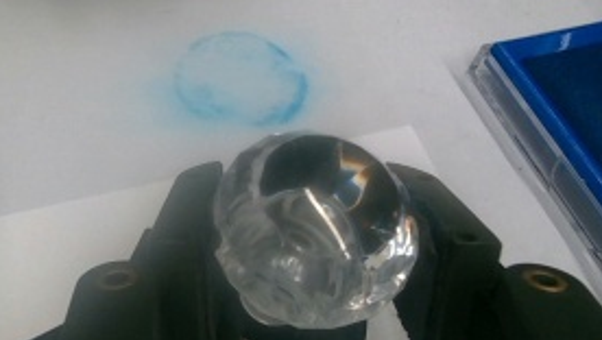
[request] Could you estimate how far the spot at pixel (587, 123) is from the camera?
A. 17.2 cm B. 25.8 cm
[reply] A.
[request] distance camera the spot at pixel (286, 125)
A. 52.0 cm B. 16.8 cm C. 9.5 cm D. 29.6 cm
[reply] B.
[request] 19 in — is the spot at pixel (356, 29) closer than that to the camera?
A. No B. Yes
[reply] B.
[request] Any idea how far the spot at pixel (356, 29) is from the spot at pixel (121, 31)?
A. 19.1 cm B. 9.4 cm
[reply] B.
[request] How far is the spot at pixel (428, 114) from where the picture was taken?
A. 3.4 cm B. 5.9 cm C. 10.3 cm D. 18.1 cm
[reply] D.
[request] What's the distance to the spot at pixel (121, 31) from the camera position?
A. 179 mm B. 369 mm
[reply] A.
